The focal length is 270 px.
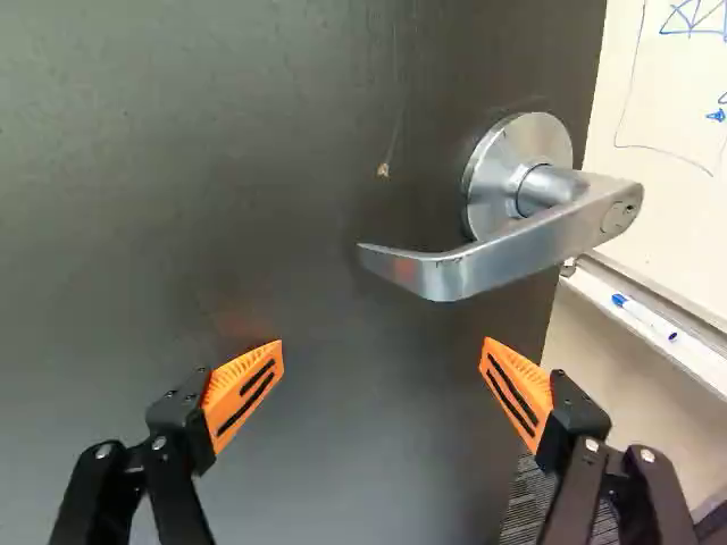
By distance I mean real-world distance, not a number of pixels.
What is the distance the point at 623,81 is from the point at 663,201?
0.746ft

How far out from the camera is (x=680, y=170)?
1.370ft

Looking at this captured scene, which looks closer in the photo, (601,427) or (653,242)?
(601,427)

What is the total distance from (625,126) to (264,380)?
707 millimetres

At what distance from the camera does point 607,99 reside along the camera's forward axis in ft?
1.635

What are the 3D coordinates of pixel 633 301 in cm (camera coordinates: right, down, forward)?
(50.3, 3.3, 51.4)

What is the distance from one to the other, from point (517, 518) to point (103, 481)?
3.514ft

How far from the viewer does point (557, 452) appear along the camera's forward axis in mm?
111

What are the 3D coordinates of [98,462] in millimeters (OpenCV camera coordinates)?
(-98, 63, 92)

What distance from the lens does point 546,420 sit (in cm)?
11.5

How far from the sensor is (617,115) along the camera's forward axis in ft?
1.603

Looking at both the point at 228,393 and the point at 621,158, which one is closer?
the point at 228,393

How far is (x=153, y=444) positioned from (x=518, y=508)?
1.069 m

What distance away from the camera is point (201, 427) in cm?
11.1

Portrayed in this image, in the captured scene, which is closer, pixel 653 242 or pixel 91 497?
pixel 91 497

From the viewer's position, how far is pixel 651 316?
47.7cm

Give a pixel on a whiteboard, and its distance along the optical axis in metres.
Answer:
[670, 92], 0.399 metres

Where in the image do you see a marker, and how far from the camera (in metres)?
[646, 317], 0.480 metres

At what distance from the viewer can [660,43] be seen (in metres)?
0.393
